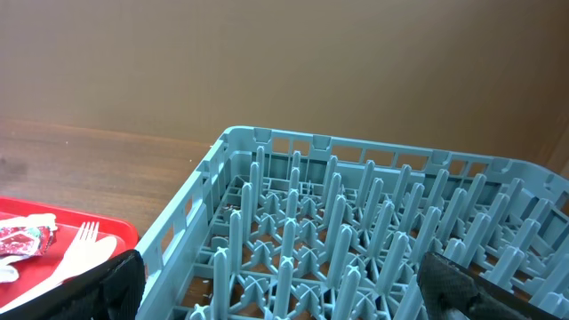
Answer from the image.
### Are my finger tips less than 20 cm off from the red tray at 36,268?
No.

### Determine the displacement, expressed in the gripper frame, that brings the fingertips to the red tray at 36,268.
Left: 25.8 cm, down: 15.7 cm, forward: 15.2 cm.

